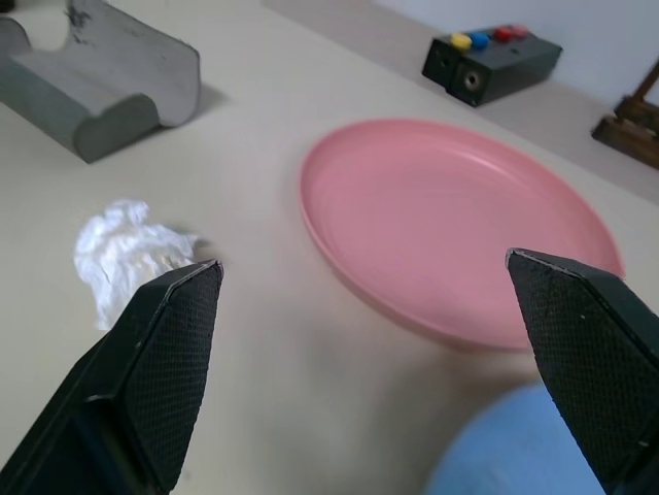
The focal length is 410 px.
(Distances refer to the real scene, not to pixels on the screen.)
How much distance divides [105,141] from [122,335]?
10.05 inches

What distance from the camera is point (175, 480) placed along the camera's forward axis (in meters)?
0.07

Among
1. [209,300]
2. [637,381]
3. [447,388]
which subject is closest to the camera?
[637,381]

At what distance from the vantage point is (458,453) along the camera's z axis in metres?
0.15

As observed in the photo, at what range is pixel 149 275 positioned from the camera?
0.576ft

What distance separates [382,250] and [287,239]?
0.06 m

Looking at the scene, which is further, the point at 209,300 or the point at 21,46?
the point at 21,46

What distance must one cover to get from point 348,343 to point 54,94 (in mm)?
261

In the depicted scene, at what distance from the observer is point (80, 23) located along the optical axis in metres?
0.35

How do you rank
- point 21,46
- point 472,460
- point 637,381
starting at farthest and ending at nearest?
point 21,46, point 472,460, point 637,381

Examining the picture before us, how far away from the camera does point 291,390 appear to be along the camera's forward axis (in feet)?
0.58

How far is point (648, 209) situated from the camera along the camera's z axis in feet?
1.15

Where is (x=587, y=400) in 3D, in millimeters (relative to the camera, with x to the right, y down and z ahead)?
(47, 27, 71)

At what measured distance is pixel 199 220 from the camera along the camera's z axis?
0.25 m

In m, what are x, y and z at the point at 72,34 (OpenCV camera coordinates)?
(-0.222, -0.188, 0.355)

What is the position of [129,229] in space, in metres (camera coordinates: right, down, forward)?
(-0.091, -0.009, 0.191)

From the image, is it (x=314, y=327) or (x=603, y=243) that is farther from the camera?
(x=603, y=243)

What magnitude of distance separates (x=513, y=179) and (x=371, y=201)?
136 millimetres

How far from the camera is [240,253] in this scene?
0.757ft

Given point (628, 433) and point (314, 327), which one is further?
point (314, 327)

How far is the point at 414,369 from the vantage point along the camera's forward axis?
0.20 m

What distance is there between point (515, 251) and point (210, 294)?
7.5cm

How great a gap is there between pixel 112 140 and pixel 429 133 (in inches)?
9.72
